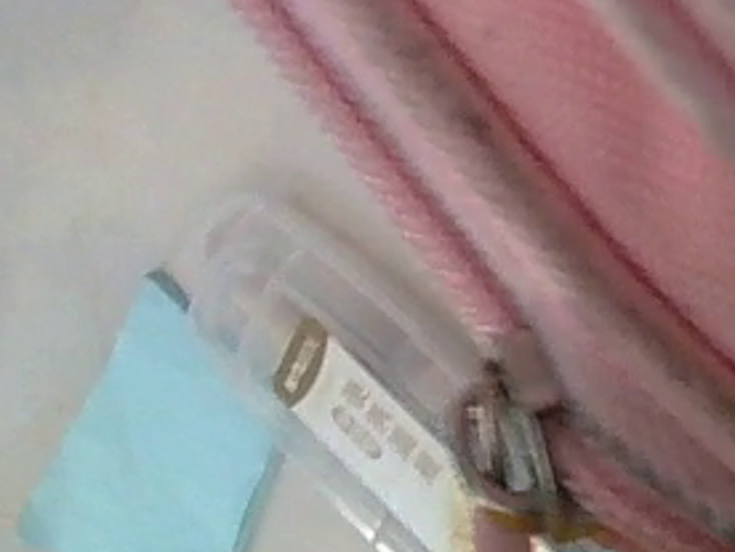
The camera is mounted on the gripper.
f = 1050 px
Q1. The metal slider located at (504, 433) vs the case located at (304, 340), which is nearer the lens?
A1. metal slider

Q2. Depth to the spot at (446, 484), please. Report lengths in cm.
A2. 19.6

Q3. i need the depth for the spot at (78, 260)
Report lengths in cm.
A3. 28.0

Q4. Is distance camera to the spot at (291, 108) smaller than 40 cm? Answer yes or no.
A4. Yes.

